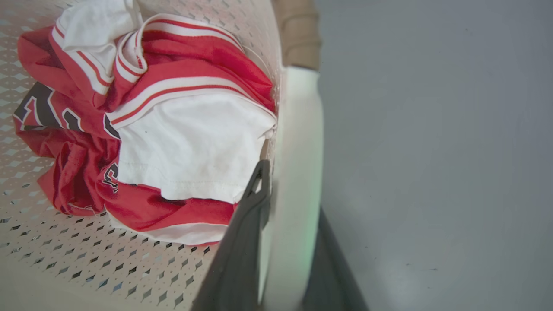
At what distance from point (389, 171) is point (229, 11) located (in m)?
0.21

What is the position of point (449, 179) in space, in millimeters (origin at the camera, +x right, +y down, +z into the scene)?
(174, 26, 210)

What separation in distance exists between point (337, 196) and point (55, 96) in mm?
312

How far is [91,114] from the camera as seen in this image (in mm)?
217

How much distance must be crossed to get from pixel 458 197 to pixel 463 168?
1.18 inches

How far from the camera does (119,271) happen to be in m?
0.18

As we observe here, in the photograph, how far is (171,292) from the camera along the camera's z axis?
16.7cm

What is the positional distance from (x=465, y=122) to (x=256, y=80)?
206mm

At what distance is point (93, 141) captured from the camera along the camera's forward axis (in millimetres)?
231

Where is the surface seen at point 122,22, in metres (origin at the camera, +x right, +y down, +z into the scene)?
(-0.129, -0.110, 0.177)

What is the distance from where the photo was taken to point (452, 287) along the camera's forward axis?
22.4 cm

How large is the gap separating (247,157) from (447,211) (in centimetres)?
21.1

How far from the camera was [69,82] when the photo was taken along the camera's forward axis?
203mm

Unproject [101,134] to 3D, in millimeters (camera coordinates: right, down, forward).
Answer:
(-180, -19, 220)

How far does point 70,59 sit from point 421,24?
32.4cm

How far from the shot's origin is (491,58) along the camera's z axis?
19.0cm

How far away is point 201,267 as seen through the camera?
0.627ft

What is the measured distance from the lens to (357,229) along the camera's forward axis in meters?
0.23
